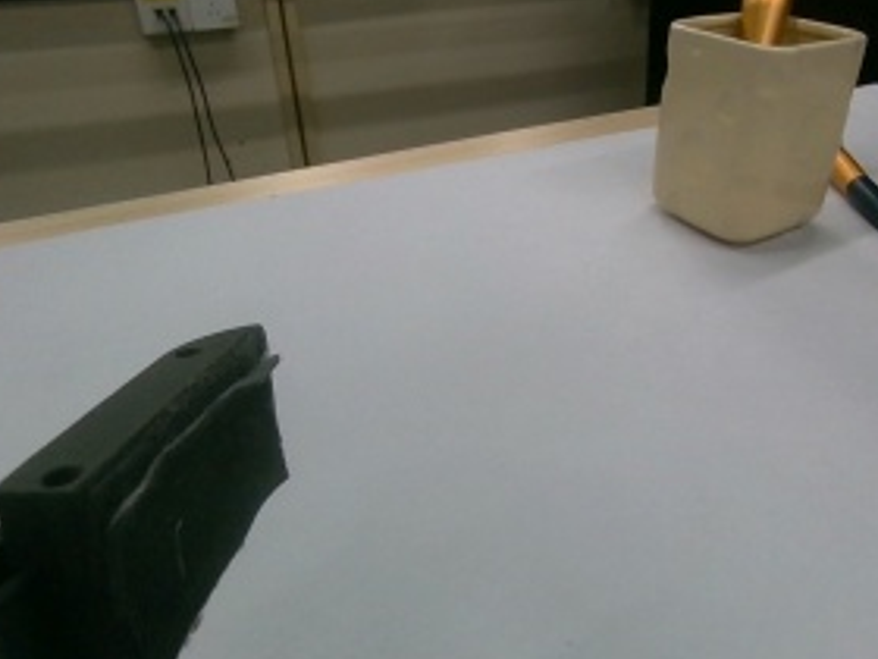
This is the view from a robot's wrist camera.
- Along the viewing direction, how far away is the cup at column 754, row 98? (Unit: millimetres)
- Around 334 mm.
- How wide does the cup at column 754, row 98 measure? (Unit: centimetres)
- My estimate is 9.7 cm.
